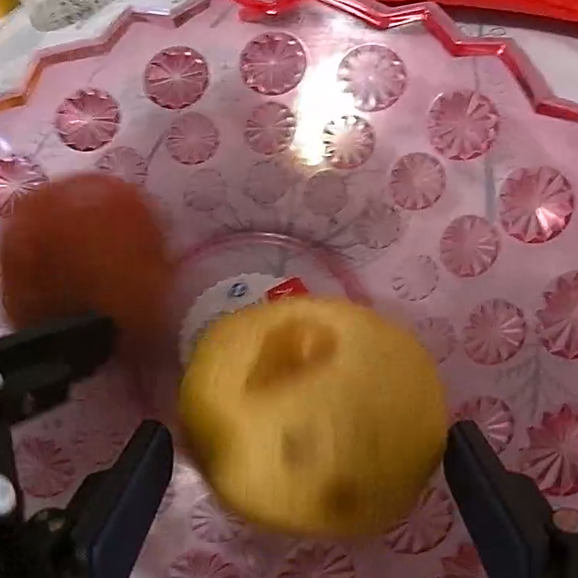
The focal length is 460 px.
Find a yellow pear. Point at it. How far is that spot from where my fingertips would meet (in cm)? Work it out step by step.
Where the fingertips would meet: pixel (311, 431), depth ≈ 12.9 cm
Yellow pear: pixel (312, 406), depth ≈ 9.3 cm
Forward = object depth - fingertip depth = 9.3 - 12.9 = -3.6 cm
Right of the fingertips ≈ 0.0 cm
Down from the fingertips ≈ -1.6 cm
Total distance = sqrt(forward^2 + right^2 + down^2) = sqrt((-3.6)^2 + 0.0^2 + (-1.6)^2) = 3.9 cm
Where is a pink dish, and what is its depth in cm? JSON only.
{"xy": [325, 136], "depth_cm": 18.9}
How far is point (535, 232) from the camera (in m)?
0.15
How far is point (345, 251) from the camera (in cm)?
18.5
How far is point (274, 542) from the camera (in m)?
0.13
